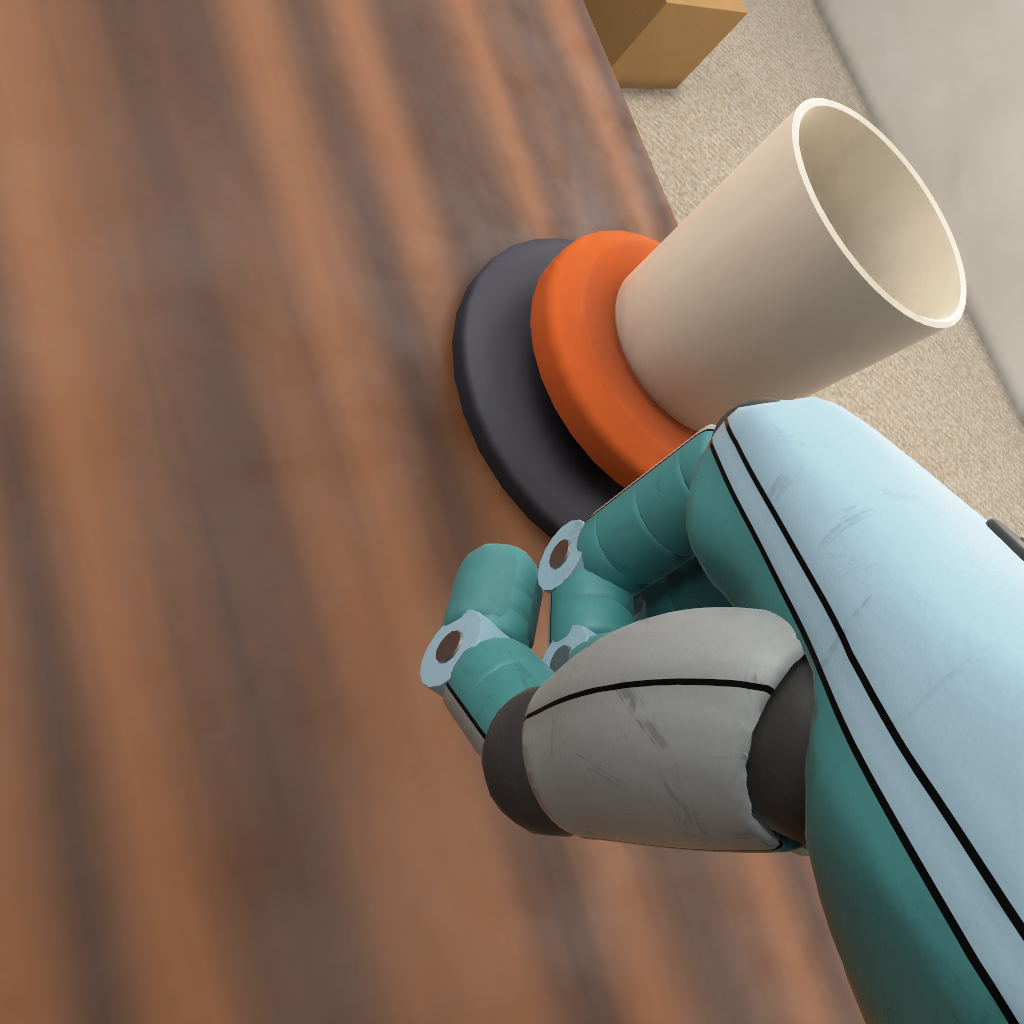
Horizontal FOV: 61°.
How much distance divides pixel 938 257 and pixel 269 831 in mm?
220

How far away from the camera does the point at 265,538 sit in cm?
20.4

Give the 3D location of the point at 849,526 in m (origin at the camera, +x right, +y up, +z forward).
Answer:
(0.040, -0.002, 0.101)

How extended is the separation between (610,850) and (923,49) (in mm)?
2886

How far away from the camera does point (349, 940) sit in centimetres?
18.2

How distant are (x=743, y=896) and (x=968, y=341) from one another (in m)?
2.527

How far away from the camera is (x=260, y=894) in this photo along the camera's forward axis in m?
0.175

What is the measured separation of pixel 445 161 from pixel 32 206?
134 mm

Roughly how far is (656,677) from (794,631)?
1.7cm

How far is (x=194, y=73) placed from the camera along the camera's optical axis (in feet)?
0.801

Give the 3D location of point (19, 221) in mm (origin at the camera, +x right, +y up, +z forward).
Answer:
(-113, 67, 199)

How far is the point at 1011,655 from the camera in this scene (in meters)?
0.077

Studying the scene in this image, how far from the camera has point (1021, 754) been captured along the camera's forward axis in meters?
0.070

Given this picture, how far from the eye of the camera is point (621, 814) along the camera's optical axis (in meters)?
0.108

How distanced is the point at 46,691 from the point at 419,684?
82 mm

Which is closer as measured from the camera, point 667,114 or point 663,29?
point 663,29

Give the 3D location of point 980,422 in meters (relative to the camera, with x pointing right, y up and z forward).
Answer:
(1.215, 0.232, 2.242)

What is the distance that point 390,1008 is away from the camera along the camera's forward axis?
7.14 inches

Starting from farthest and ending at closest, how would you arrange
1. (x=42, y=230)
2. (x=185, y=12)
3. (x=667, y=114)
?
(x=667, y=114) → (x=185, y=12) → (x=42, y=230)

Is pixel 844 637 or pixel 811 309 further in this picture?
pixel 811 309

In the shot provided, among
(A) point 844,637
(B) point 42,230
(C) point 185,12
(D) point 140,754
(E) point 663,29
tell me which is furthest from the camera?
(E) point 663,29

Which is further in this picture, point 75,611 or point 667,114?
point 667,114

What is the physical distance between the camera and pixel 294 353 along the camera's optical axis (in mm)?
228
